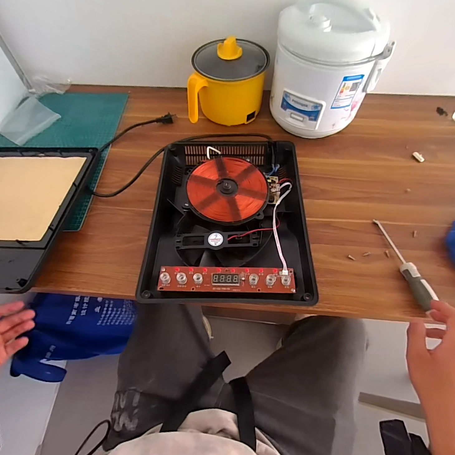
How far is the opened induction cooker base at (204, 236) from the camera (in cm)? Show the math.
Edges: (135, 292), (318, 292)
Physical size across the view ~ 34.8 cm
Apparent size = 318 - 135 = 183 px
Focal length ~ 250 px
Distance = focal length * physical size / apparent size = 250 * 34.8 / 183 = 47.5 cm
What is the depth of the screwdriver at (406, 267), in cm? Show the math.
Edges: (372, 220), (430, 308)
Physical size across the view ~ 18.4 cm
Apparent size = sqrt((430 - 372)**2 + (308 - 220)**2) = 105 px
Distance = focal length * physical size / apparent size = 250 * 18.4 / 105 = 43.8 cm
